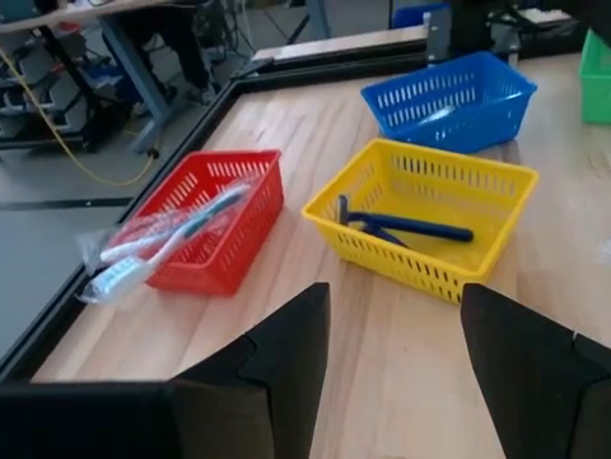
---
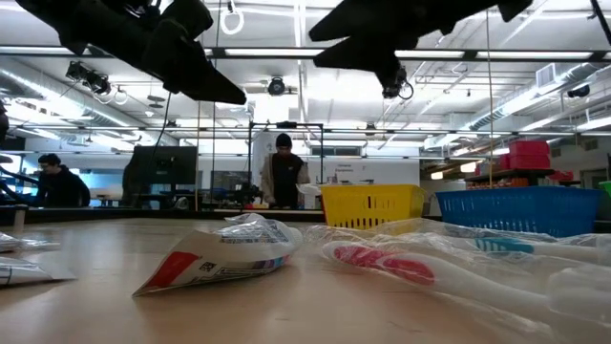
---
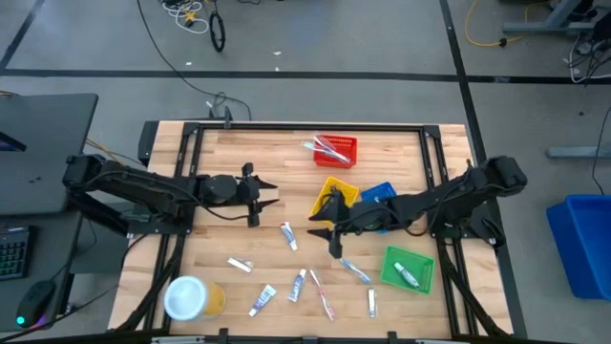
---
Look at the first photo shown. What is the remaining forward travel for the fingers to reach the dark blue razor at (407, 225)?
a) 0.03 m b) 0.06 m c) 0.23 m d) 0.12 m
c) 0.23 m
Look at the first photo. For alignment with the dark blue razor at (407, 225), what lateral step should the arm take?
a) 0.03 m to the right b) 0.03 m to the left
a) 0.03 m to the right
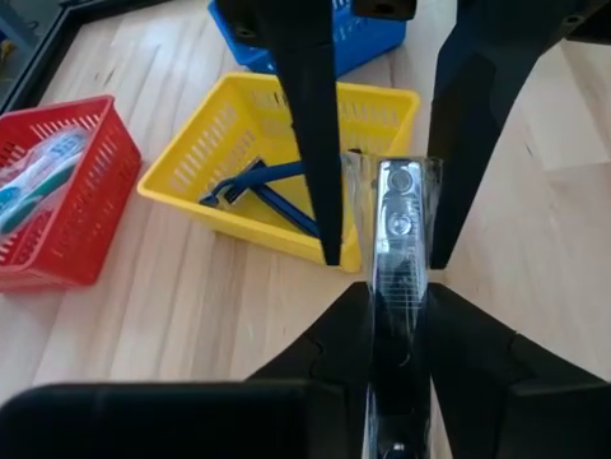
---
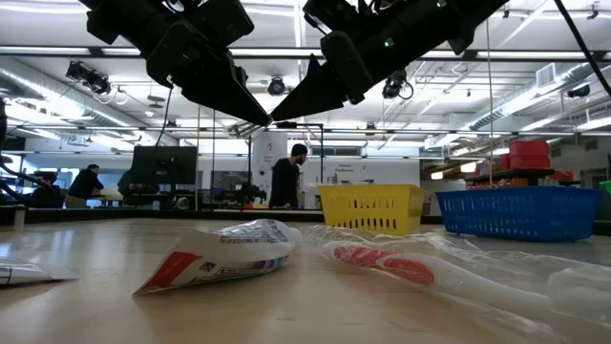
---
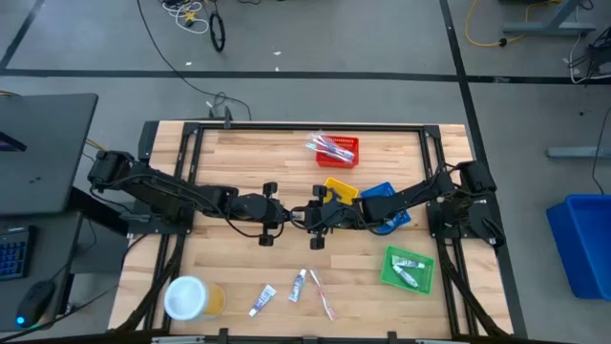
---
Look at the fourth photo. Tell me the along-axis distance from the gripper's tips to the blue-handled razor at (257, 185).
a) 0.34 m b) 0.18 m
b) 0.18 m
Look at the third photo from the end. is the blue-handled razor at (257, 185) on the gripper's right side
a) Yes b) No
b) No
